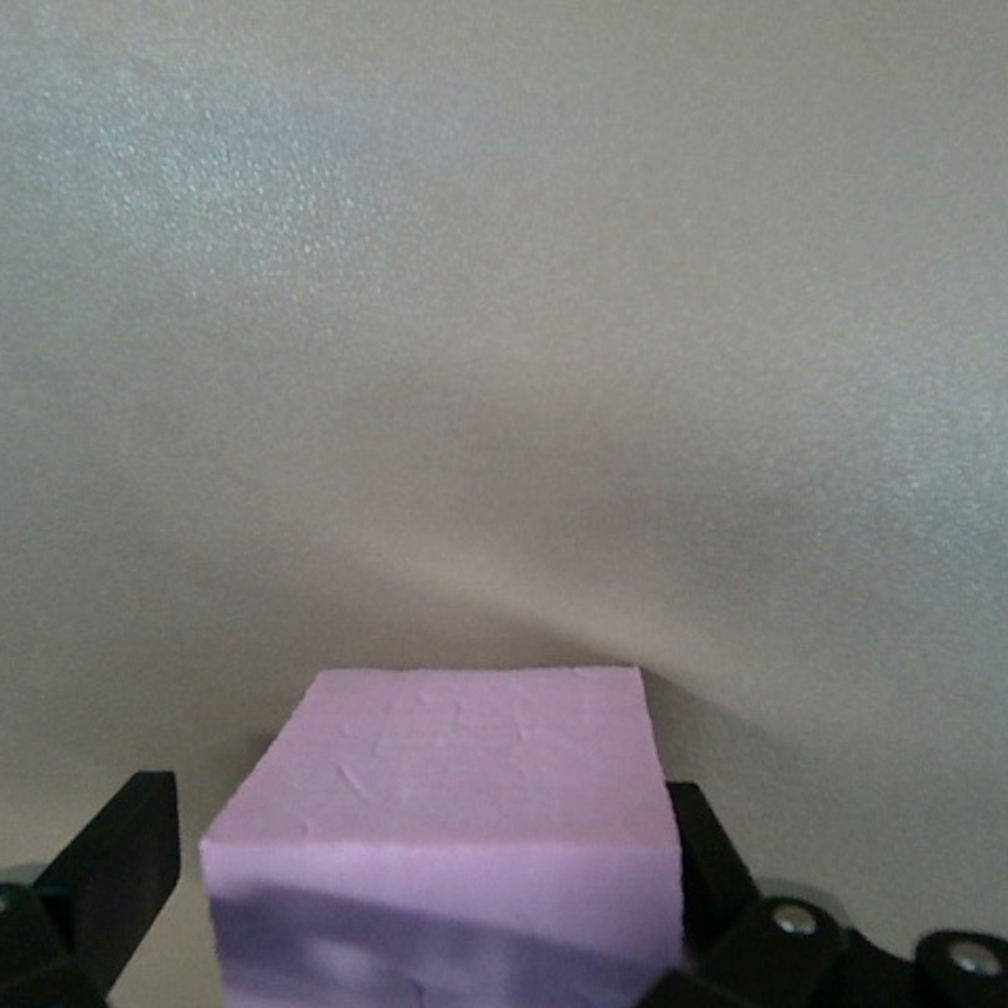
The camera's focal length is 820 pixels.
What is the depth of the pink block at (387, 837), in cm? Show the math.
Actual size ≈ 6.1 cm
Opposite edges: (204, 837), (677, 837)
Size in pixels = 677 - 204 = 473 px
Distance from the camera = focal length * actual size / size in pixels = 820 * 6.1 / 473 = 10.6 cm
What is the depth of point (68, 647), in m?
0.171
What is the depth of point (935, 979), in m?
0.092
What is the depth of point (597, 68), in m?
0.138
